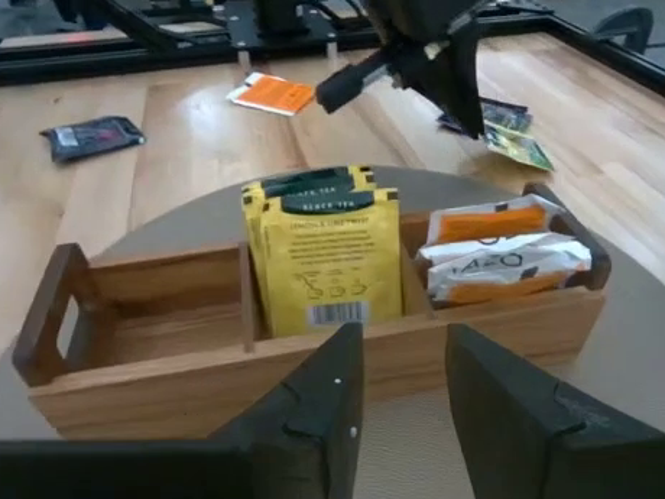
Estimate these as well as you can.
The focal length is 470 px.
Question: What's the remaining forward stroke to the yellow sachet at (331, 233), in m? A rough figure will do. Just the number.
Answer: 0.12

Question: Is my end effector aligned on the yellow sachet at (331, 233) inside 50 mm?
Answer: yes

